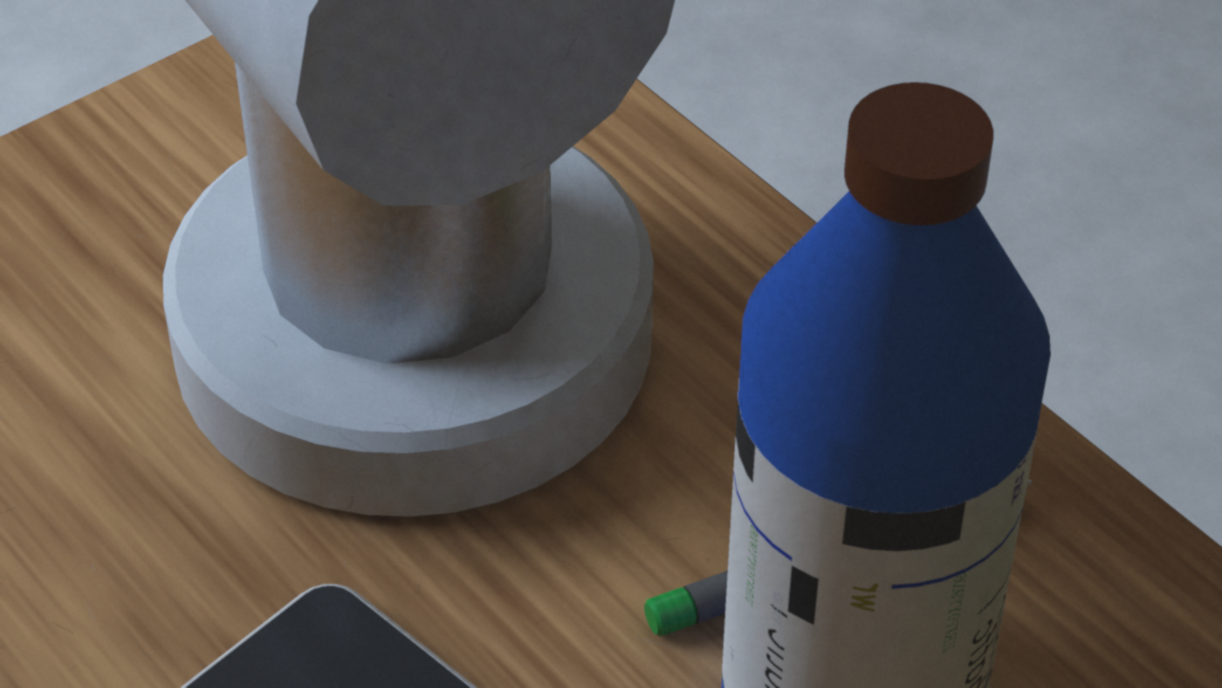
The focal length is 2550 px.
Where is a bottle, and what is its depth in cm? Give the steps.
Position in the image: (885, 420)
Edges: (739, 380), (1043, 398)
Size in pixels = sqrt((1043 - 739)^2 + (398 - 380)^2) = 305 px
Physical size: about 6.7 cm
Depth = focal length * physical size / size in pixels = 2550 * 6.7 / 305 = 56.0 cm
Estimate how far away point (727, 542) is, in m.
0.712
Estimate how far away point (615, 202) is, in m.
0.756
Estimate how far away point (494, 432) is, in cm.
69.7
